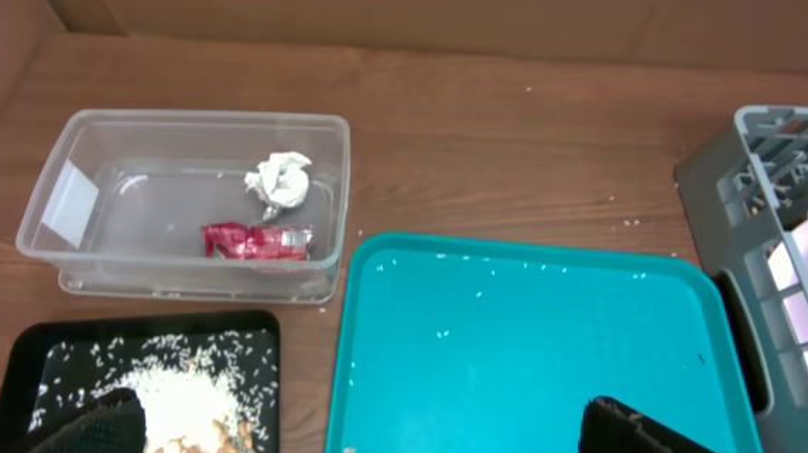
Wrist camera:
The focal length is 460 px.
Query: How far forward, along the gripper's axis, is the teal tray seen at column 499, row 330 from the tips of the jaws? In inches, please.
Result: Depth-wise, along the approach, the teal tray seen at column 499, row 330 lies in front of the fingers by 13.3 in.
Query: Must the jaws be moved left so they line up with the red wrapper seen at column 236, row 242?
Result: Yes.
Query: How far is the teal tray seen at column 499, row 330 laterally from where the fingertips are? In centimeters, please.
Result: Lining my fingers up with the teal tray seen at column 499, row 330 takes a sideways move of 14.6 cm to the right.
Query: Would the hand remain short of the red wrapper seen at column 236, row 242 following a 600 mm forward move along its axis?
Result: No.
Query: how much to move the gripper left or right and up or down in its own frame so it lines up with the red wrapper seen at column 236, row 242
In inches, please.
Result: The alignment correction needed for the red wrapper seen at column 236, row 242 in the end effector's frame is 5.6 in to the left and 5.5 in down.
